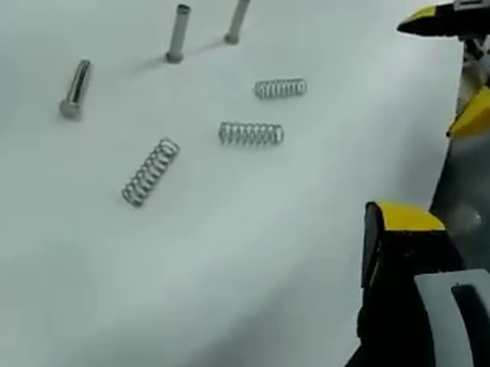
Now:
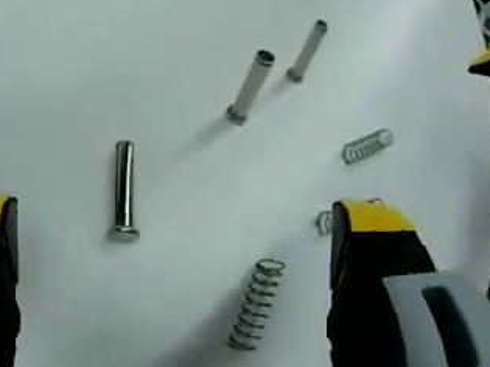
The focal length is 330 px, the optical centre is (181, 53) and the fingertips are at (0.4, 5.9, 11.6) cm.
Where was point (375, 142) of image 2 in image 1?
[291, 87]
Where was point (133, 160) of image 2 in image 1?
[89, 73]
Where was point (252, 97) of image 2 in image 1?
[181, 41]
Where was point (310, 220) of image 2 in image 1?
[215, 128]
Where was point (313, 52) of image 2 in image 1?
[242, 18]
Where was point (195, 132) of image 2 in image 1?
[138, 64]
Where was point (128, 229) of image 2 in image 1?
[75, 105]
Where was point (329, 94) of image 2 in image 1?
[259, 52]
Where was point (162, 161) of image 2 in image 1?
[110, 79]
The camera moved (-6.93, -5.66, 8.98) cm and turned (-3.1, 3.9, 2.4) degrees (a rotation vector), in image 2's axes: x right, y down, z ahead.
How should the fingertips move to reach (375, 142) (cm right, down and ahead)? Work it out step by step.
In image 1: (291, 87)
Lens distortion: too large to triangulate
Depth ~ 22.3 cm
Right of the camera ~ 15.5 cm
Down from the camera ~ 7.1 cm
Offset = (right, down, depth) - fingertips = (15.5, 7.1, 22.3) - (0.4, 5.9, 11.6) = (15.1, 1.2, 10.7) cm
Would the fingertips close on that exact spot? no
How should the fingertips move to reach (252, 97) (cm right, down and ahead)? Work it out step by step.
In image 1: (181, 41)
Lens distortion: small
Corrected for the turn = (181, 41) rotated by (3.1, -3.9, -2.4) degrees = (158, 24)
Parallax in x = 158 - 252 = -94 px
Pixels from centre = 158 - 181 = -23 px
Depth = (focal length * move right - pixels from centre * move ahead) / parallax = (330 * (-6.93) - (-23) * 8.98) / (-94) = (-2286.9 - (-206.54)) / (-94) = -2080.36 / (-94) = 22.1 cm
Right of the camera ~ 4.9 cm
Down from the camera ~ 3.0 cm
Offset = (right, down, depth) - fingertips = (4.9, 3.0, 22.1) - (0.4, 5.9, 11.6) = (4.5, -2.9, 10.5) cm
Would the fingertips close on that exact spot? no
